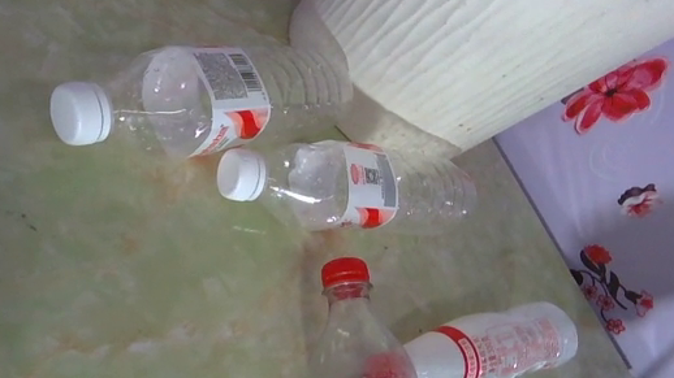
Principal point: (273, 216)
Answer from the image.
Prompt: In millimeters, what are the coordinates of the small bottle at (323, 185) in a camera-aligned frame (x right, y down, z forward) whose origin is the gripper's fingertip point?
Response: (31, -50, 235)

